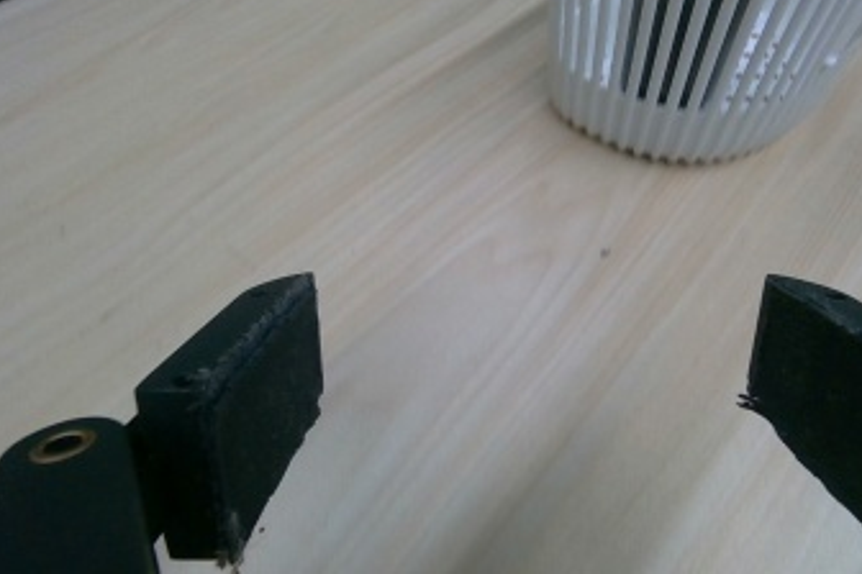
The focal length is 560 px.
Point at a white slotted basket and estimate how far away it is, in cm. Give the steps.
Position in the image: (701, 52)
Edges: (550, 60), (845, 60)
Apparent span = 845 - 550 = 295 px
Real span ≈ 11.2 cm
Depth = focal length * real span / apparent span = 560 * 11.2 / 295 = 21.3 cm
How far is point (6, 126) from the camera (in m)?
0.265
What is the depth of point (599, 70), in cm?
21.7
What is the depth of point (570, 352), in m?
0.191
